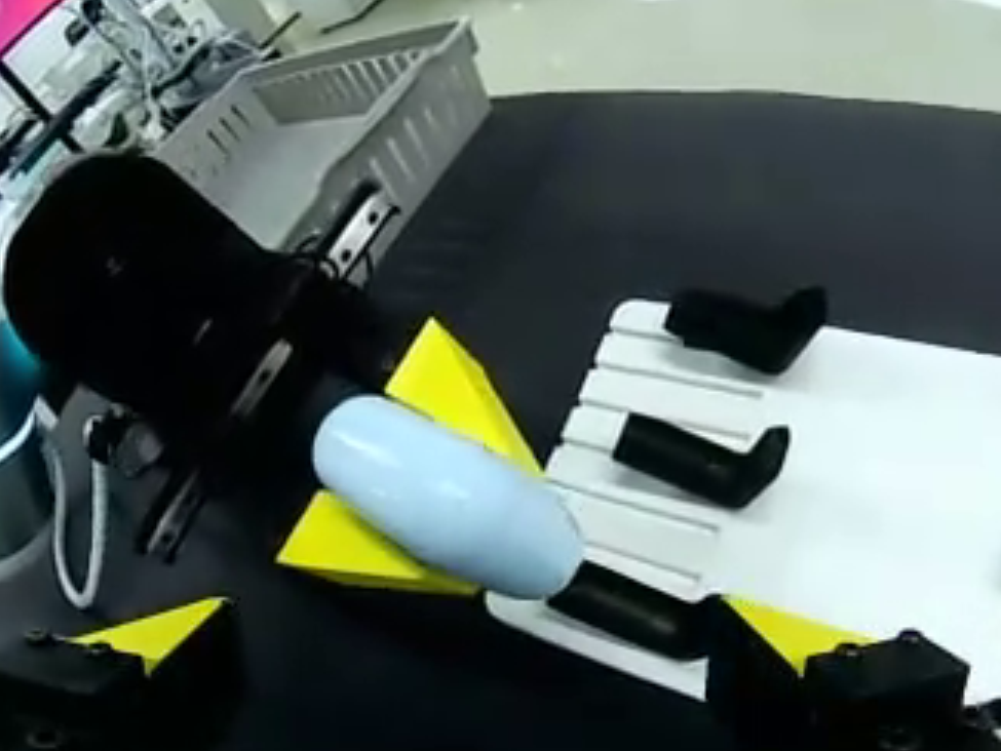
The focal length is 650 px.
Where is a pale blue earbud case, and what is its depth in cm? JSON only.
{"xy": [448, 500], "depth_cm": 10.7}
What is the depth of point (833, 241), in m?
0.279
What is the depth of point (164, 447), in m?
0.183
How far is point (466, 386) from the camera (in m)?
0.143
